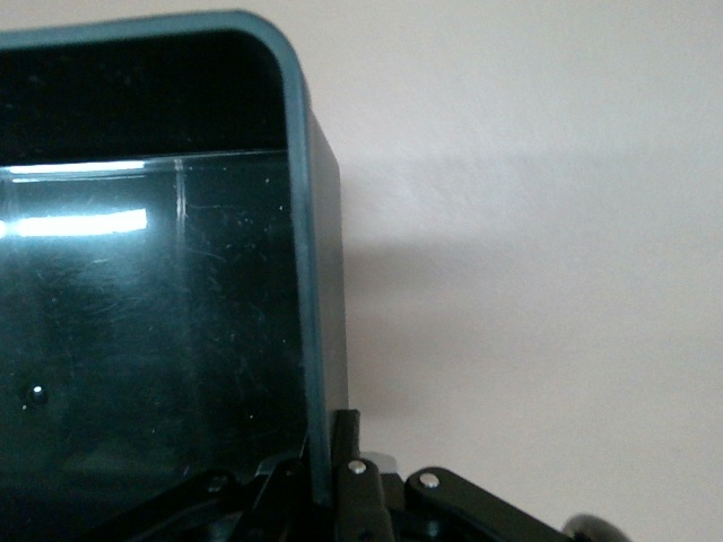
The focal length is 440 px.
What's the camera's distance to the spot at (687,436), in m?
0.271 meters
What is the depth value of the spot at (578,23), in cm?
24.6 centimeters
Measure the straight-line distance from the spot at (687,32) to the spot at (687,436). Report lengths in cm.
24.0 centimeters
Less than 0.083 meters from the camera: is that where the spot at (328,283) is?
nope
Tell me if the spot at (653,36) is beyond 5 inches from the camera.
yep
